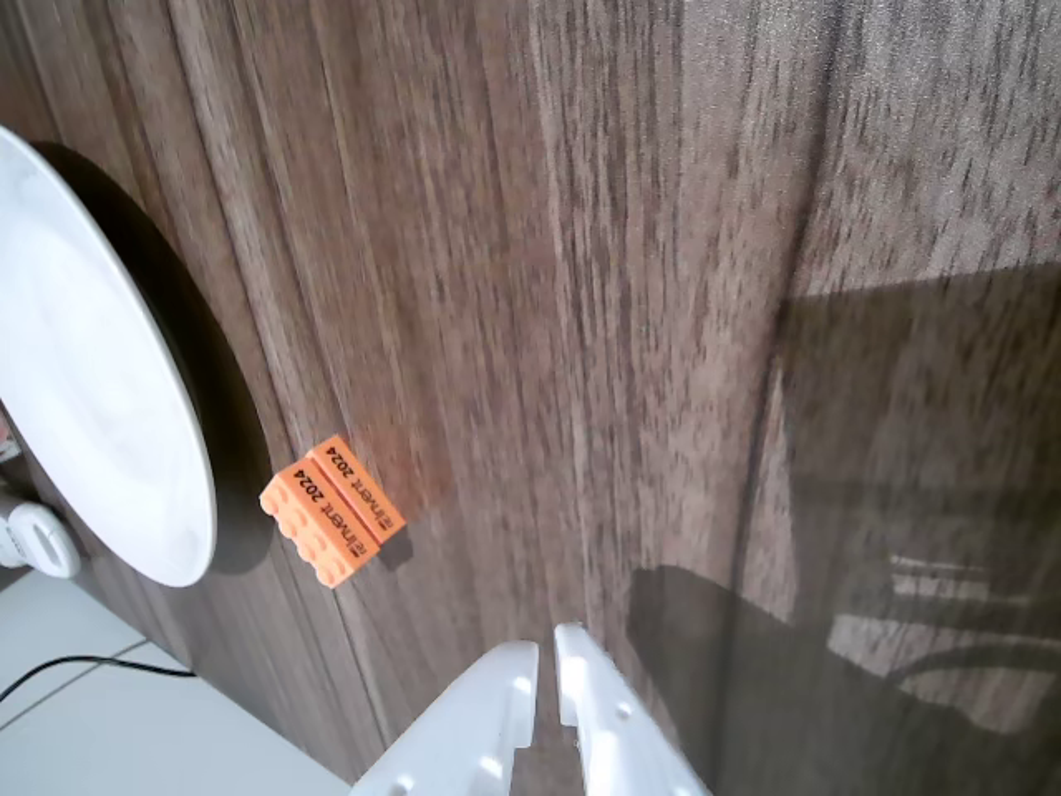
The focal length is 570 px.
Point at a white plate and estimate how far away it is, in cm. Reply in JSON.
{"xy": [93, 397], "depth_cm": 26.8}
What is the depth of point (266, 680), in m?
0.319
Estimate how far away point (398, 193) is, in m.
0.125
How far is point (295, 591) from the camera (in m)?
0.246
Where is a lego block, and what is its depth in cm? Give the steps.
Location: (310, 513)
Endpoints: (278, 473), (355, 571)
Size in pixels = √((355 - 278)² + (571 - 473)²) = 125 px
Actual size ≈ 3.5 cm
Distance from the camera = focal length × actual size / size in pixels = 570 × 3.5 / 125 = 16.0 cm
